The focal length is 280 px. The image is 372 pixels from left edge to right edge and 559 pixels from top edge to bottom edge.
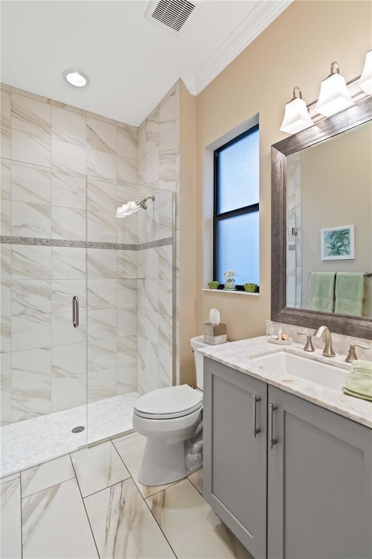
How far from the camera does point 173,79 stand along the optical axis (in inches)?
89.9

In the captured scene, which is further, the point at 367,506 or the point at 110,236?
the point at 110,236

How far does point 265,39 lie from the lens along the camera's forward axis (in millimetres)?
1688

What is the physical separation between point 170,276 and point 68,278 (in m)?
0.93

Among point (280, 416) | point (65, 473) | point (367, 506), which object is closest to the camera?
point (367, 506)

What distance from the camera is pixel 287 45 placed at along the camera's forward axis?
1.55m

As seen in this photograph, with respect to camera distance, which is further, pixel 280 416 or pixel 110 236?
pixel 110 236

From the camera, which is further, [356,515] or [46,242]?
[46,242]

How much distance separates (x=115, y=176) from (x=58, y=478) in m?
2.55

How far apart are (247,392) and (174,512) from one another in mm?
864

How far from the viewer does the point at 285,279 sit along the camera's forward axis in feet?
5.13

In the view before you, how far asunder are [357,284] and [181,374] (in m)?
1.51

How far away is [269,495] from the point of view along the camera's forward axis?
1.01 meters

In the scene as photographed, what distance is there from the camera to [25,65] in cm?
211

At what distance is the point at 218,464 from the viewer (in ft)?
4.19

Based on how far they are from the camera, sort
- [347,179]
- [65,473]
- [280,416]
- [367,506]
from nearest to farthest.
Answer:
[367,506] → [280,416] → [347,179] → [65,473]

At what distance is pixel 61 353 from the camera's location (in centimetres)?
250

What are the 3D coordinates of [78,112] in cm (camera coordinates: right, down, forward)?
(-102, -158, 263)

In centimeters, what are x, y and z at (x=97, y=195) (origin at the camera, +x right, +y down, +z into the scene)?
(-75, -71, 237)

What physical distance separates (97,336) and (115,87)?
2157 mm

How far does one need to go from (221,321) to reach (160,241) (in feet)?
2.91

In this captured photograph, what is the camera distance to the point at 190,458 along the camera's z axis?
5.80 ft

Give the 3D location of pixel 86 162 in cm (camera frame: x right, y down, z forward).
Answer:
(-96, -113, 270)
